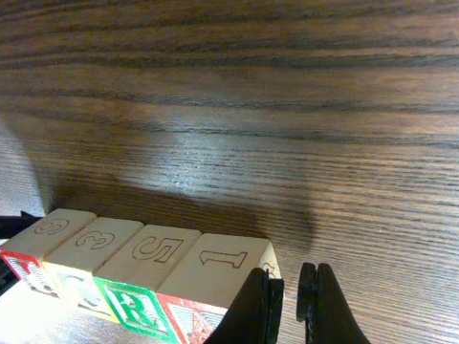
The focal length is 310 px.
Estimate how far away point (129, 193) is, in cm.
12.9
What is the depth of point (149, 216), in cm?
13.2
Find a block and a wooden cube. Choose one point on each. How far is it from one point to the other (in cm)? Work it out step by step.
Block: at (25, 249), depth ≈ 12.6 cm
Wooden cube: at (74, 262), depth ≈ 11.7 cm
Difference across the image ≈ 2.6 cm
Depth difference = 12.6 − 11.7 = 0.9 cm
Total distance = √(difference across the image² + depth difference²) = √(2.6² + 0.9²) = 2.8 cm
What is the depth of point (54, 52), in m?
0.105
